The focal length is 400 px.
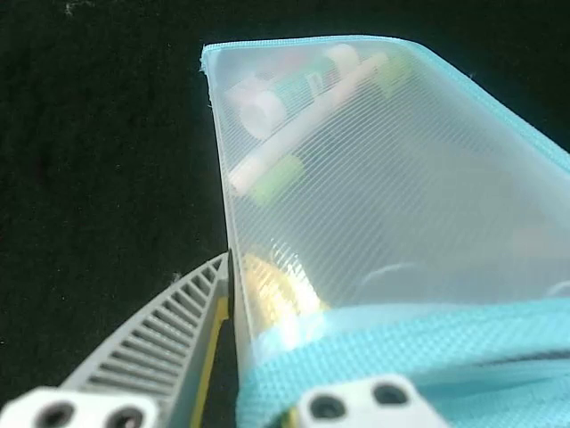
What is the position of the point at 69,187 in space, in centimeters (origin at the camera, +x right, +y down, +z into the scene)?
(-11.7, -1.2, 23.2)

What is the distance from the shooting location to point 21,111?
0.788 ft

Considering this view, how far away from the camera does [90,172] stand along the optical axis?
0.768 ft

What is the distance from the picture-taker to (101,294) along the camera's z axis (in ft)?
0.73

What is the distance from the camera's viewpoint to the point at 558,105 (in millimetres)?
258

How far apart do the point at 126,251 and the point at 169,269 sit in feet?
0.09

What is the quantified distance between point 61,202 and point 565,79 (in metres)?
0.32

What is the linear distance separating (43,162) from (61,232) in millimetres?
43

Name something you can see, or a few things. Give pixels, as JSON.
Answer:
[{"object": "pouch", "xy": [383, 197]}]

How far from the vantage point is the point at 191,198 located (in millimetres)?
233

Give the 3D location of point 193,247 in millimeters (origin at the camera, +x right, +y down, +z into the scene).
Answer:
(-46, 22, 228)

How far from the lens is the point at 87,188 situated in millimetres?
232

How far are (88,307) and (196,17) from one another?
186 mm

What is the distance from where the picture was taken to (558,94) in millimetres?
261

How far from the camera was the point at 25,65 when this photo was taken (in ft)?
0.81
